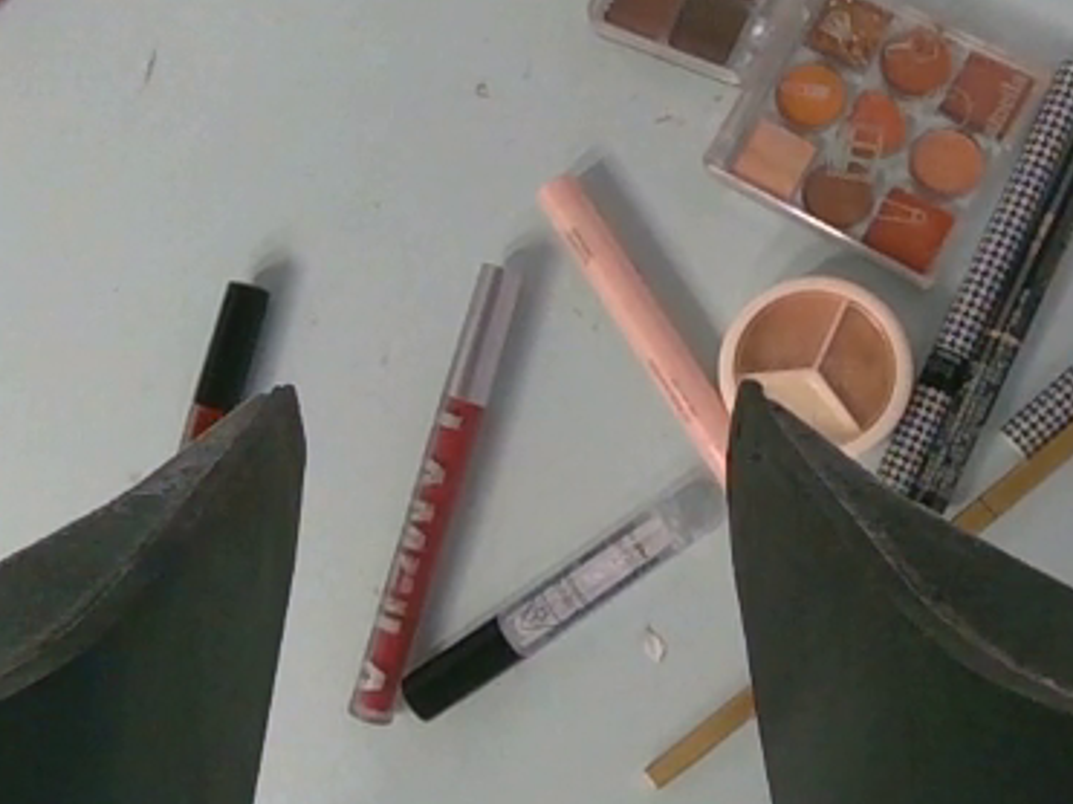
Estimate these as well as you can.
Tell me the distance between the camera and the round compact at (814, 339).
A: 53.2 cm
B: 32.7 cm

B

The red gloss tube at (498, 293) — depth?
A: 20.4 cm
B: 35.9 cm

B

Does the small palette at (883, 108) fit in 4.2 cm of space side to side?
A: No
B: Yes

A

Checking: how far is the small palette at (883, 108) from my camera right now?
A: 49.7 cm
B: 23.2 cm
C: 72.8 cm
D: 34.0 cm

D

Can you estimate how far the round compact at (814, 339) is from the small palette at (883, 108)?
A: 26.8 cm
B: 3.4 cm
C: 13.5 cm
D: 6.8 cm

D

